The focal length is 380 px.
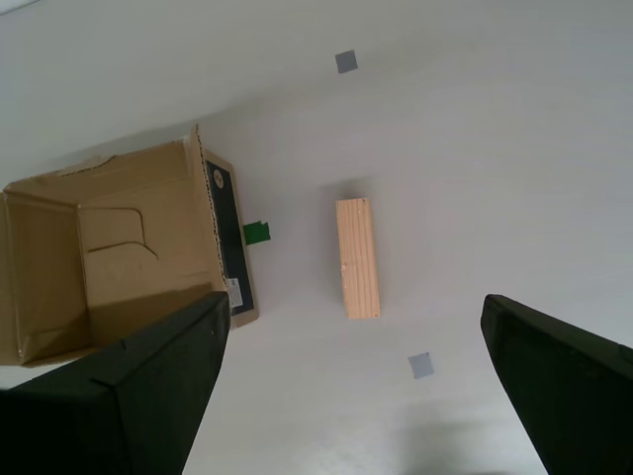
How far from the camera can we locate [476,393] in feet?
1.409

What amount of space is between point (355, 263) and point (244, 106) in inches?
10.09

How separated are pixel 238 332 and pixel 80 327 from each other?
213 millimetres

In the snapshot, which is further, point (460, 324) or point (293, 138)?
point (293, 138)

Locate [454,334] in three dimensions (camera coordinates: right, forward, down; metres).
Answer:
(0.147, 0.437, 0.107)

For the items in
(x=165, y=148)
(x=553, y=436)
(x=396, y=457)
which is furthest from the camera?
(x=396, y=457)

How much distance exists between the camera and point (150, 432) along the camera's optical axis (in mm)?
67

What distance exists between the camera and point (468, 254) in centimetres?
43.7

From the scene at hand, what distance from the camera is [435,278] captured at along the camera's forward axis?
17.44 inches

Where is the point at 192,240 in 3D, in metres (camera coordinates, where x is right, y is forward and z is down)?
(-0.171, 0.495, 0.000)

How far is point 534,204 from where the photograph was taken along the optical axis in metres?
0.427

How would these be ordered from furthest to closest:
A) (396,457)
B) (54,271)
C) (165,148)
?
(54,271)
(396,457)
(165,148)

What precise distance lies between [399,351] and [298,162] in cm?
25.7

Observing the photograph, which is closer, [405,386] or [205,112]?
[405,386]

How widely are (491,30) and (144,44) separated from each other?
17.71 inches

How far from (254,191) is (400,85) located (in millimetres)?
219

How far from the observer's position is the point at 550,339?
0.078 metres

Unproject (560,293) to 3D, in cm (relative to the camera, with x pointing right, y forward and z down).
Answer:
(25.7, 41.8, 5.7)

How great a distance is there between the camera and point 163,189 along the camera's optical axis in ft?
1.660

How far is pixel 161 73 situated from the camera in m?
0.519

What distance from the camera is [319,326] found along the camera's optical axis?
46.5 cm

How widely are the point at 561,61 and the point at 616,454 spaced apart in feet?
1.592
